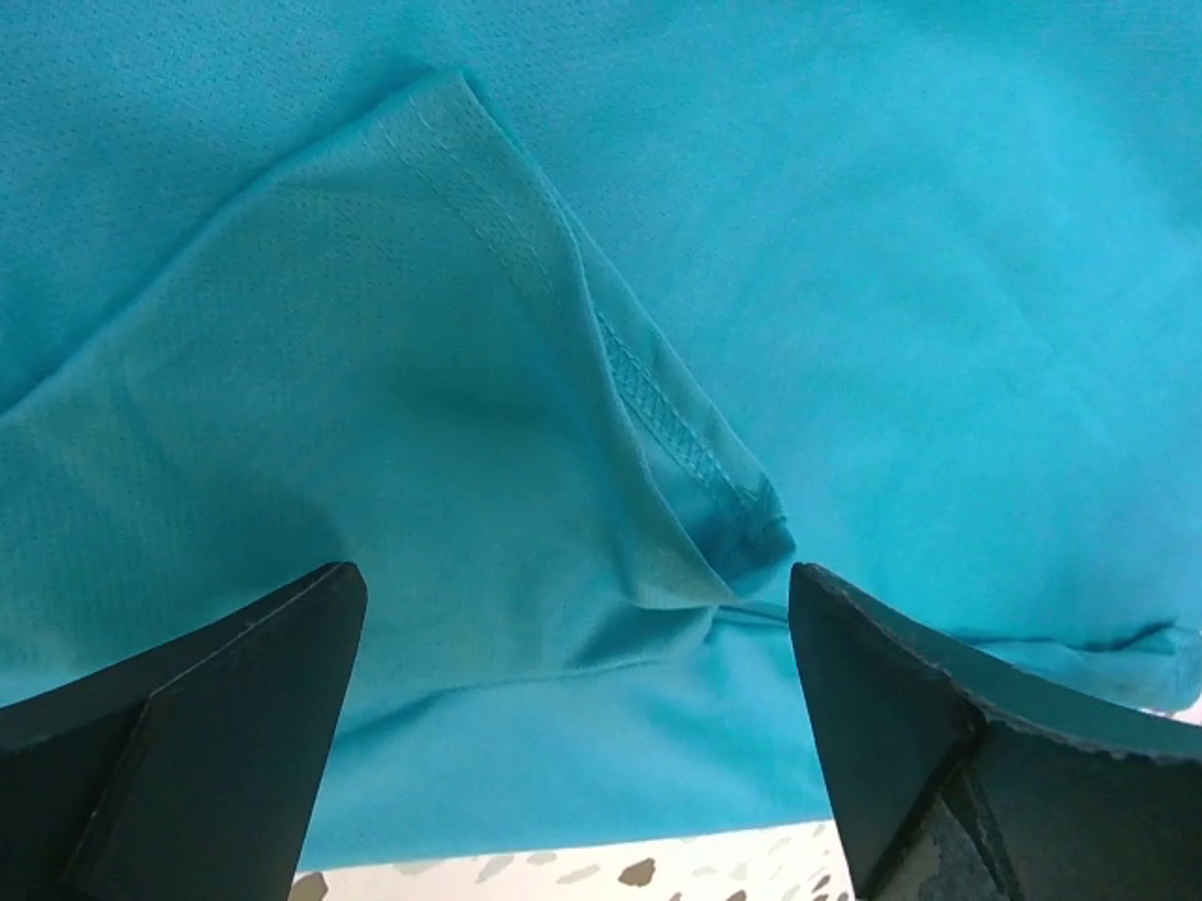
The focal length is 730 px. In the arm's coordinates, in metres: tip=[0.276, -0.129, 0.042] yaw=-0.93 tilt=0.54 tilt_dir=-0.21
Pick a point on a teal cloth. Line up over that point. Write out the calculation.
Teal cloth: pixel (494, 336)
Spot straight below the gripper: (525, 506)
Offset right in the image ≈ -0.004 m
Offset up in the image ≈ 0.042 m
Image right, in the arm's axes = (cos(yaw), sin(yaw)) = (cos(-0.93), sin(-0.93)) = (0.598, -0.802)
Image up, in the arm's axes = (-sin(yaw), cos(yaw)) = (0.802, 0.598)
Move = offset right · image right + offset up · image up = -0.004 · (0.598, -0.802) + 0.042 · (0.802, 0.598) = (0.031, 0.028) m
Goal = tip + move = (0.276, -0.129) + (0.031, 0.028) = (0.307, -0.101) m
Length of the move = √(0.031² + 0.028²) = 0.042 m
Lined up before the move (within 0.02 m)? 0.042 ≥ 0.02, so no
